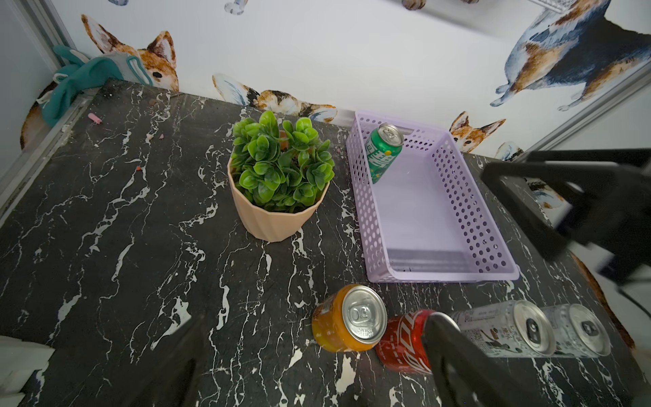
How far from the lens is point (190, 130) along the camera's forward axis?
0.452 metres

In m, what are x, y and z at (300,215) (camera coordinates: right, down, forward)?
(-0.023, 0.020, 0.289)

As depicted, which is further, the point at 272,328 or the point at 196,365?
the point at 272,328

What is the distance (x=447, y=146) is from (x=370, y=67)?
0.265 metres

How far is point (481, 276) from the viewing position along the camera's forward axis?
0.361 m

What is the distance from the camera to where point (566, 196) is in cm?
17.8

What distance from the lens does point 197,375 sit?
0.282 feet

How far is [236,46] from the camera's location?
450 mm

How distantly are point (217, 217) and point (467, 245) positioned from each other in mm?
494

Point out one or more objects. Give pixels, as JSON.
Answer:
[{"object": "lavender basket", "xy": [439, 276]}]

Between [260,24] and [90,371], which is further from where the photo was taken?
[260,24]

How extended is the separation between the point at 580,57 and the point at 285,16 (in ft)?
2.085

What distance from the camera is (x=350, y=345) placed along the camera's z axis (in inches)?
9.59

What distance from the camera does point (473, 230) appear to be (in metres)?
0.471

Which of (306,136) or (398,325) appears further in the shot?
(398,325)

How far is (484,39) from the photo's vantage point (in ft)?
1.496

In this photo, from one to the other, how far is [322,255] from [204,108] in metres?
0.385

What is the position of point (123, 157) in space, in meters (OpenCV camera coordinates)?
(-0.330, -0.065, 0.386)
